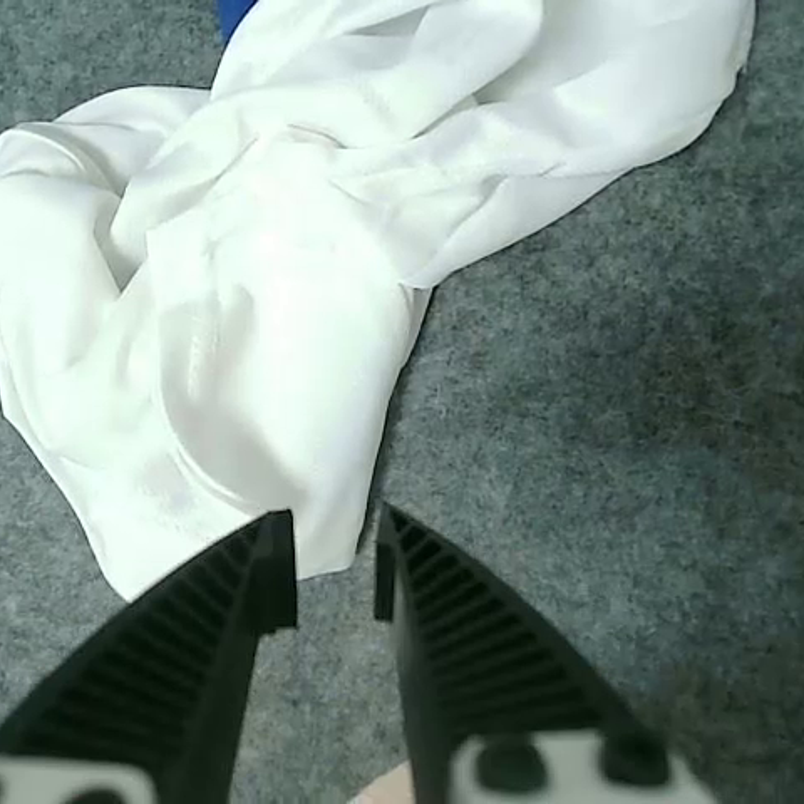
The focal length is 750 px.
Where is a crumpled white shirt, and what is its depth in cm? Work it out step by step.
Pixel: (258, 285)
Edge pixels: (18, 430), (748, 56)
Span in the image = √((748 − 18)² + (430 − 56)²) = 820 px
True span ≈ 24.2 cm
Depth = focal length × true span ÷ span in the image = 750 × 24.2 ÷ 820 = 22.1 cm
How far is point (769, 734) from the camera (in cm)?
22.1
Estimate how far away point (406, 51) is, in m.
0.194
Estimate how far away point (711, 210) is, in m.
0.227
